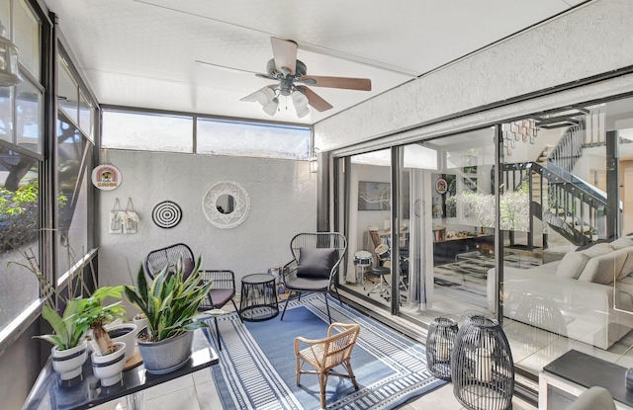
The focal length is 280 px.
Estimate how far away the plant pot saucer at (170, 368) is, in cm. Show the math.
Opposite edges: (144, 367), (189, 360)
Actual size ≈ 20.7 cm
Size in the image = √((189 − 144)² + (367 − 360)²) = 46 px
Depth = focal length × actual size ÷ size in the image = 280 × 20.7 ÷ 46 = 126.0 cm
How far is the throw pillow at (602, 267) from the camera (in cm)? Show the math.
Opposite edges: (578, 278), (632, 261)
Actual size ≈ 35.2 cm
Size in the image = √((632 − 578)² + (278 − 261)²) = 57 px
Depth = focal length × actual size ÷ size in the image = 280 × 35.2 ÷ 57 = 172.9 cm
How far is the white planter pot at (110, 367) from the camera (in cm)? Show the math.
Opposite edges: (114, 342), (113, 385)
Actual size ≈ 18.3 cm
Size in the image = √((114 − 113)² + (385 − 342)²) = 43 px
Depth = focal length × actual size ÷ size in the image = 280 × 18.3 ÷ 43 = 119.2 cm
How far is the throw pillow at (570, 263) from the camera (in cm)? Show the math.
Opposite edges: (579, 251), (565, 277)
Actual size ≈ 20.4 cm
Size in the image = √((579 − 565)² + (277 − 251)²) = 30 px
Depth = focal length × actual size ÷ size in the image = 280 × 20.4 ÷ 30 = 190.4 cm
